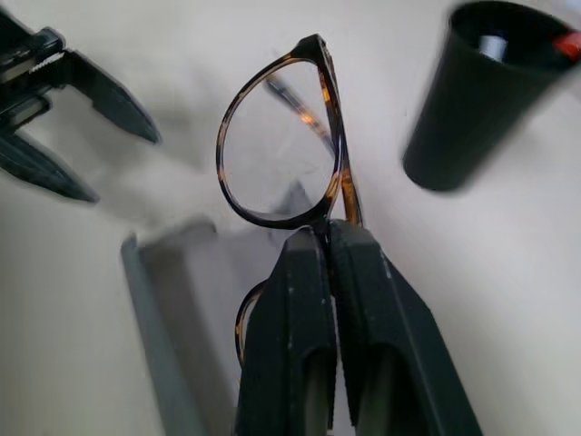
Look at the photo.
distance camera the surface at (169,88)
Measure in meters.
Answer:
0.306
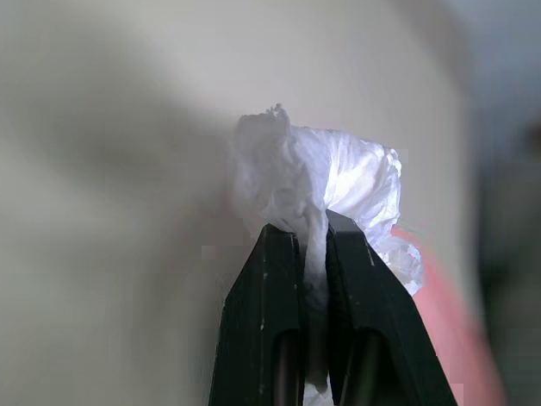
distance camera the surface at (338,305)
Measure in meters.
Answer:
0.063
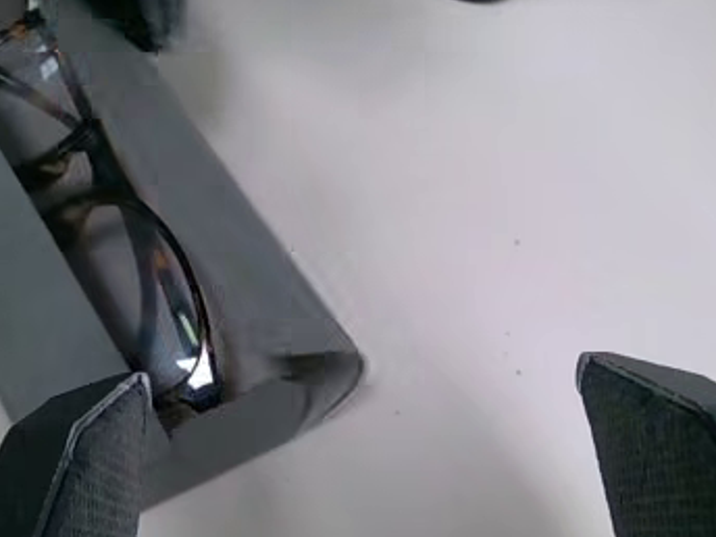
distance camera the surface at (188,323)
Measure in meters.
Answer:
0.162
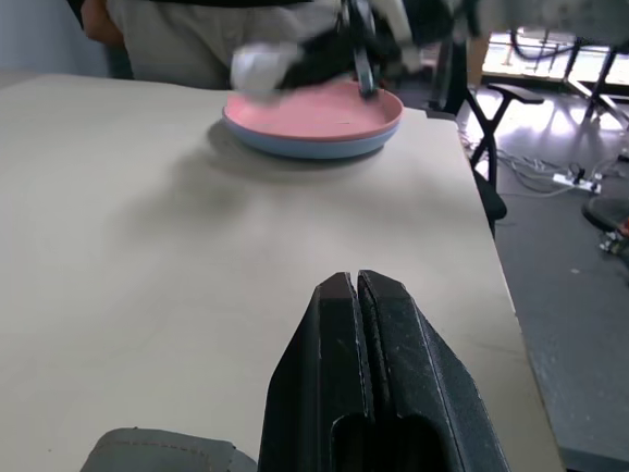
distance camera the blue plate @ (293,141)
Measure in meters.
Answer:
0.396
